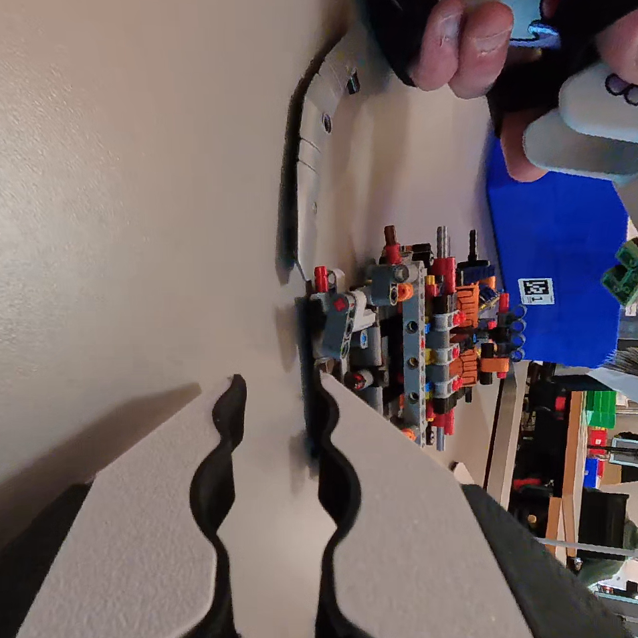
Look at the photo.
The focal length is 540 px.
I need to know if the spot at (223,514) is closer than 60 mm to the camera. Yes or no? no
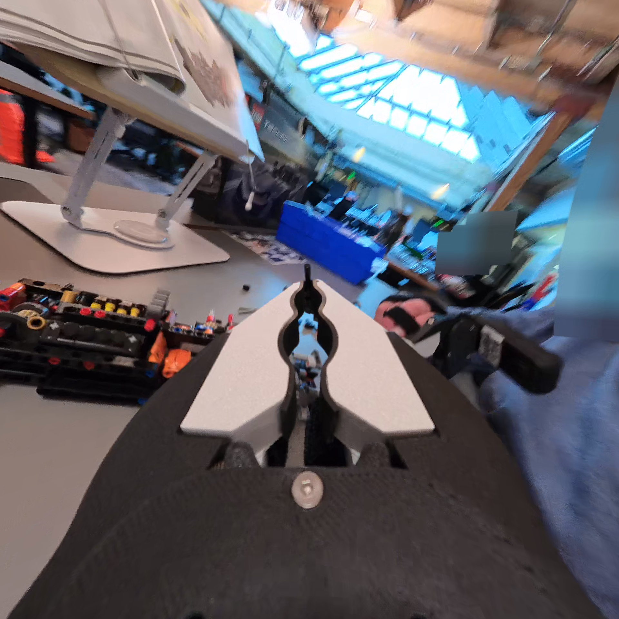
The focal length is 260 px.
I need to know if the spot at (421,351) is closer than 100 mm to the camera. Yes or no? no
